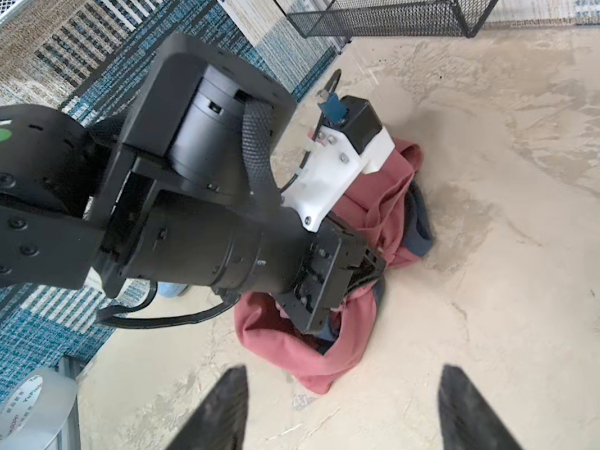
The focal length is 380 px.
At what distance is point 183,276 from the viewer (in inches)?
8.63

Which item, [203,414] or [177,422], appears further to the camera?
[177,422]

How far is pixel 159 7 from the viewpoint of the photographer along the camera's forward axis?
22.77 inches

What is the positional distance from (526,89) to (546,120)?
0.053 meters

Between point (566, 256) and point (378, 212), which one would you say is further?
point (378, 212)

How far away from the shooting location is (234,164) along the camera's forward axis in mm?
189

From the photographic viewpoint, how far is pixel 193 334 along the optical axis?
0.514m

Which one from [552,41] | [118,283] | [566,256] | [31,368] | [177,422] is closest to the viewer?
[118,283]

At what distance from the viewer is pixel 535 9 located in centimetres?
40.9

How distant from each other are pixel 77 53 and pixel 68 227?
49.3 cm

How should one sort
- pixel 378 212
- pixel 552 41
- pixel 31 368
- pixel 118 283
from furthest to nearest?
pixel 31 368 → pixel 552 41 → pixel 378 212 → pixel 118 283

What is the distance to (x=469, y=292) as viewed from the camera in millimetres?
309

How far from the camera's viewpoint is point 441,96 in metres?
0.445

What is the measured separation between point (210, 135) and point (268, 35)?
1.886 ft

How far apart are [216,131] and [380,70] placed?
457mm

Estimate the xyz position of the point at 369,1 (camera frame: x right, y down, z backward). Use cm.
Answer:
(11.4, -33.9, -56.9)

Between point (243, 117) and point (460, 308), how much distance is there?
23.4cm

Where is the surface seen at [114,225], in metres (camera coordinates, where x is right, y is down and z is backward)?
(-0.090, -0.002, -0.200)

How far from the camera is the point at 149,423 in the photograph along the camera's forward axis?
1.580ft

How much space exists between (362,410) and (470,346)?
0.331 ft

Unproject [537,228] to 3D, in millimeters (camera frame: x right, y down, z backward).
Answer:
(197, 3, -296)

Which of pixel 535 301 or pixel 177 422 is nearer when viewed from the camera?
pixel 535 301

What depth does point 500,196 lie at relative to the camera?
331 millimetres
